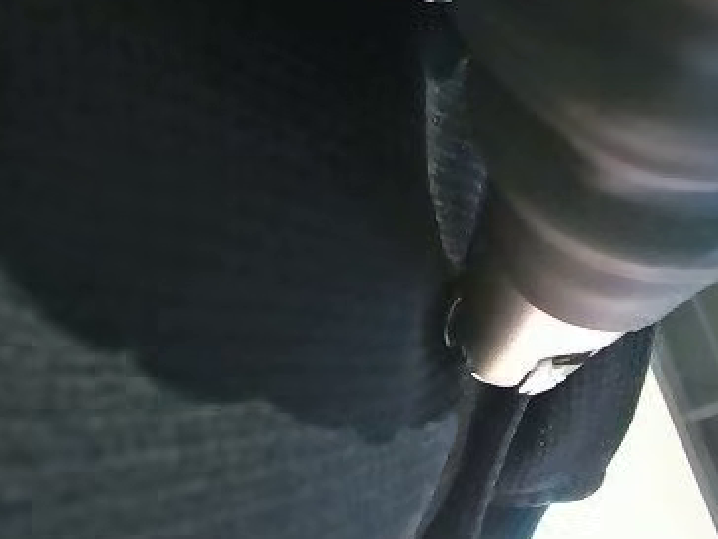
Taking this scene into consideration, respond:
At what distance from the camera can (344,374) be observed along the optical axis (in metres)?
0.084

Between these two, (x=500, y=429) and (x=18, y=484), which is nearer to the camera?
(x=18, y=484)

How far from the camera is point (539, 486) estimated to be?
0.459ft

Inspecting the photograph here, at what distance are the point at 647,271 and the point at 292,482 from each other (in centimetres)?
5.2

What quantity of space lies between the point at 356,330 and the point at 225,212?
0.078 feet

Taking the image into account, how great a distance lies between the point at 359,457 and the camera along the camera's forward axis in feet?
0.275

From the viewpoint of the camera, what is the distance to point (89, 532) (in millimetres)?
67

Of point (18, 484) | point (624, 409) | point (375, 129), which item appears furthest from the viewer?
point (624, 409)

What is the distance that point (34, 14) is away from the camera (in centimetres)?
6.4

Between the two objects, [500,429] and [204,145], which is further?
[500,429]

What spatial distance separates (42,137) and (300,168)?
1.17 inches

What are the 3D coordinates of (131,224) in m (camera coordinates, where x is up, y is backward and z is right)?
(0.005, -0.073, -0.027)

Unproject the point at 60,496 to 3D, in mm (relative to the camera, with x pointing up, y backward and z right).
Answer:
(-25, -67, -32)

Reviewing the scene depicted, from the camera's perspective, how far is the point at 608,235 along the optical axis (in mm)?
66

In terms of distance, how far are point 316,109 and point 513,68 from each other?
0.028 m

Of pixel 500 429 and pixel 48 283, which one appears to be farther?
pixel 500 429

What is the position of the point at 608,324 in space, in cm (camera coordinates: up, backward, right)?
(-0.7, -8.1, 3.3)

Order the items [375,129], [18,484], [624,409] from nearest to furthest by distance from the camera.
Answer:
[18,484] → [375,129] → [624,409]

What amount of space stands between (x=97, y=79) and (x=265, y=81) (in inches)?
0.78

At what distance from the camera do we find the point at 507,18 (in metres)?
0.061

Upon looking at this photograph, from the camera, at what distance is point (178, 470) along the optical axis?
7.5cm

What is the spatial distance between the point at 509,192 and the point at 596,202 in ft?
0.040

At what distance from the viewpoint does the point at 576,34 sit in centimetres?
5.5
